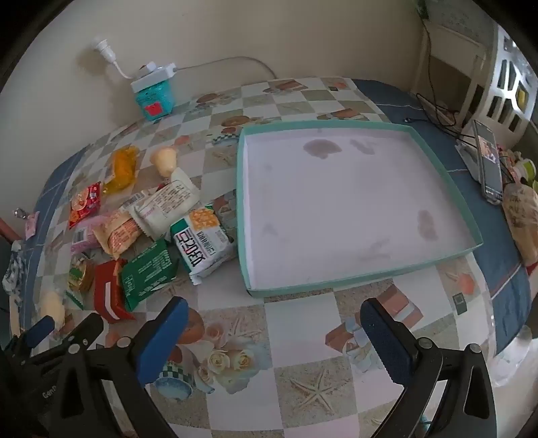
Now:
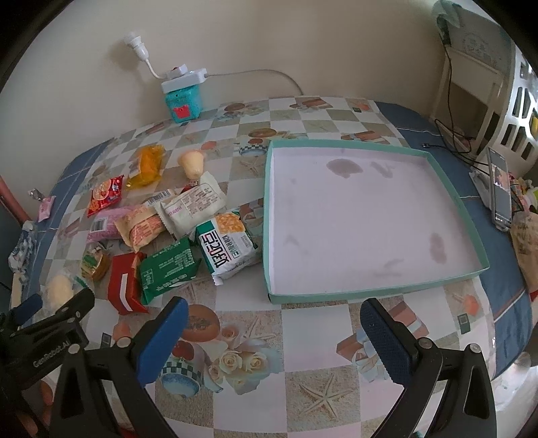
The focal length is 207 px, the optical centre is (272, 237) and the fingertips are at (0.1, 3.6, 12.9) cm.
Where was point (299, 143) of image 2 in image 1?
[273, 127]
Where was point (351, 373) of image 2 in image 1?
[343, 365]
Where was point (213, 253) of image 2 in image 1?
[189, 252]
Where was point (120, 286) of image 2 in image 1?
[105, 295]
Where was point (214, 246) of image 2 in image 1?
[189, 244]
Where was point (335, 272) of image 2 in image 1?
[318, 259]
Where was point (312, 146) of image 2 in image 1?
[287, 129]
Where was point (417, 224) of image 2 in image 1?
[404, 202]
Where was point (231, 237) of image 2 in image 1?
[205, 233]
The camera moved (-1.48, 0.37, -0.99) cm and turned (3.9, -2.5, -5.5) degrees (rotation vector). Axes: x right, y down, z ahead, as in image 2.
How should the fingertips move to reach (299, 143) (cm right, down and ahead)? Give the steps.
Same point in image 1: (273, 127)
Lens distortion: too large to triangulate
Depth ≈ 29.1 cm
Right of the camera ≈ 4.1 cm
Down from the camera ≈ -14.3 cm
Offset = (right, down, depth) − fingertips = (4.1, -14.3, 29.1) − (0.1, 3.6, 12.9) = (4.0, -17.9, 16.2) cm
Between the fingers? no
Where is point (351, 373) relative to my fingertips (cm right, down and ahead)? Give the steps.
Same point in image 1: (343, 365)
Lens distortion: too large to triangulate
Depth ≈ 14.7 cm
Right of the camera ≈ 7.1 cm
Down from the camera ≈ 12.2 cm
Offset = (right, down, depth) − fingertips = (7.1, 12.2, 14.7) − (0.1, 3.6, 12.9) = (7.0, 8.6, 1.8) cm
Between the fingers? no
